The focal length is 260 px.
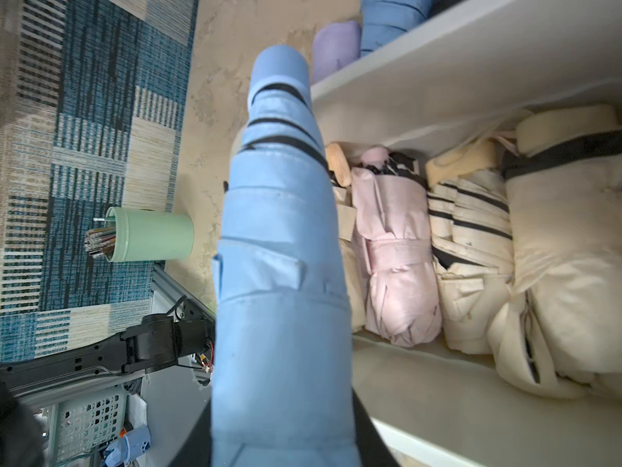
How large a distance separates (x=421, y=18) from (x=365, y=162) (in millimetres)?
145

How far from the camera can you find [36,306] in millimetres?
543

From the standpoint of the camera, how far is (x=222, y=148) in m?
0.535

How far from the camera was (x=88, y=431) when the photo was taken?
68.6 centimetres

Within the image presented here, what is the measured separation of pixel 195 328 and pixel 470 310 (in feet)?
1.547

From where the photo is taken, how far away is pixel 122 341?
395 mm

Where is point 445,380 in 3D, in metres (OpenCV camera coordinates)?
(0.094, 0.097, 0.199)

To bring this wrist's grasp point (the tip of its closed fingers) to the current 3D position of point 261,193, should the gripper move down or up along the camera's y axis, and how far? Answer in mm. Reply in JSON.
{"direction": "up", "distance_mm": 60}

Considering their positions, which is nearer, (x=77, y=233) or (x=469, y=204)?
(x=469, y=204)

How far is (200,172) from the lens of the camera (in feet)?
1.926

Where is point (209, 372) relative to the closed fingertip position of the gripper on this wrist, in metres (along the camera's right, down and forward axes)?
(-0.202, 0.218, 0.431)

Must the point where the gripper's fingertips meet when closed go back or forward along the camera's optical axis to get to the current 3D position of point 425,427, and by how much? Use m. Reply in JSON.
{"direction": "forward", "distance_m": 0.056}

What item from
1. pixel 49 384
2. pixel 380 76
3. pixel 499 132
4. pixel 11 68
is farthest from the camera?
pixel 11 68

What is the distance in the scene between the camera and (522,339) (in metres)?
0.175

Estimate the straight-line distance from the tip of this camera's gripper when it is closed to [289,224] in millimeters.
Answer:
59

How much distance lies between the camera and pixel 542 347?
0.174 m

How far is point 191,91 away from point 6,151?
39.7 centimetres

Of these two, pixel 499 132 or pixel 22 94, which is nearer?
pixel 499 132

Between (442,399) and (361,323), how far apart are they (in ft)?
0.270

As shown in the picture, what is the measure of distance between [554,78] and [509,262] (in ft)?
0.384

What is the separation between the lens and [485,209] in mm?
223

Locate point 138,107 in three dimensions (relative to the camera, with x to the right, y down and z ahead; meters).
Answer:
(-0.441, -0.300, 0.623)

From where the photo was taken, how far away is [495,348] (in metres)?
0.197

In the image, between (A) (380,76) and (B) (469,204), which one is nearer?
(A) (380,76)

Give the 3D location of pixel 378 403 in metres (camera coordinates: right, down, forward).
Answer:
(0.042, 0.100, 0.173)

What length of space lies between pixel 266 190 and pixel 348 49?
0.316 m

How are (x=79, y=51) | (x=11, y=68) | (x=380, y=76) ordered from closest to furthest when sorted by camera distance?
(x=380, y=76) → (x=11, y=68) → (x=79, y=51)
